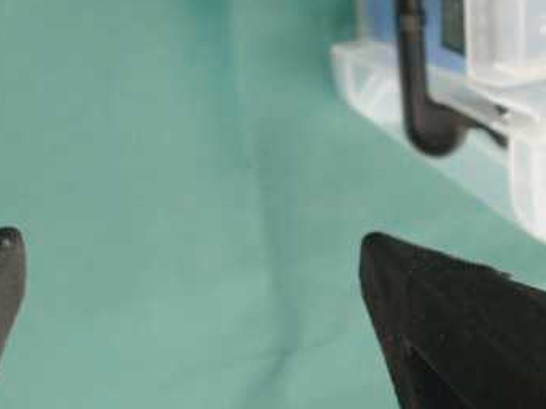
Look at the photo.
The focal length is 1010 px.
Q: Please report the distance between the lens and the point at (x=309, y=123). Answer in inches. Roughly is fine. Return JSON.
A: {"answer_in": 17}
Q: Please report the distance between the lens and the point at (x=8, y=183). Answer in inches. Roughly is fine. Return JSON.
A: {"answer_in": 16}
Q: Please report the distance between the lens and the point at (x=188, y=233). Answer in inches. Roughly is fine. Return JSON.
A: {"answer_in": 17}
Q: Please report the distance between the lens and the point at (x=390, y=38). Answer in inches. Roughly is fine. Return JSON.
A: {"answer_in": 16}
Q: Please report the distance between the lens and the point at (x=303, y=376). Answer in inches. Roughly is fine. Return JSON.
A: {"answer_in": 19}
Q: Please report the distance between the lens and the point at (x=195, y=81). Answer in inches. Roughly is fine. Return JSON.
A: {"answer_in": 16}
